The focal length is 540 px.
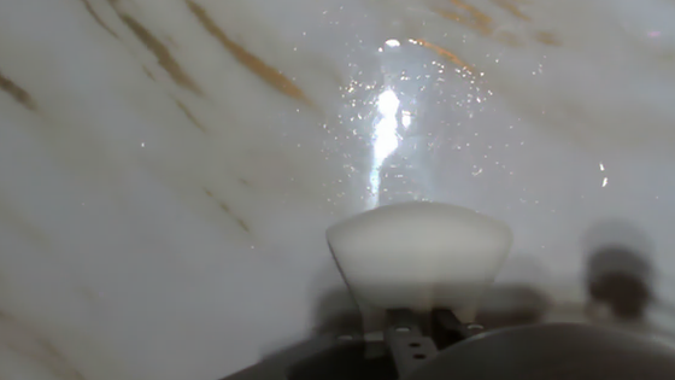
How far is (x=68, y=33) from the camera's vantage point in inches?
9.67

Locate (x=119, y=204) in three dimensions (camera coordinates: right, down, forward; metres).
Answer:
(-0.097, 0.006, 0.241)

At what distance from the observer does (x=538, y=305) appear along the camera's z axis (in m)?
0.228

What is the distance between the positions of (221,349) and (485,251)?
0.119m

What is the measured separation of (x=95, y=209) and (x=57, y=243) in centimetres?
2.3

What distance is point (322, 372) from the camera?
0.123 meters

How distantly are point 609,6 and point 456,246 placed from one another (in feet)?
0.400

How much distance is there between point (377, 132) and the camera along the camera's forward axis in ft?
0.772

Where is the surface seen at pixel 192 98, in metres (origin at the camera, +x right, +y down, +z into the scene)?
(-0.064, -0.041, 0.241)

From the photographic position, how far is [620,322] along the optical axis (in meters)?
0.226

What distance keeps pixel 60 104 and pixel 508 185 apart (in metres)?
0.200

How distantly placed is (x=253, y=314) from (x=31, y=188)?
115 mm

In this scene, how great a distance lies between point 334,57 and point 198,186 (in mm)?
82

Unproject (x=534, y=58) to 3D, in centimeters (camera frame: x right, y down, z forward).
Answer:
(8.3, -5.5, 23.2)

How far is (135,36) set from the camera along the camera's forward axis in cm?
24.4

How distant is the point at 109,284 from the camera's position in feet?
0.788

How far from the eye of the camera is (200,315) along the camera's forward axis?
237mm

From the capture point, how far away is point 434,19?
0.772 feet
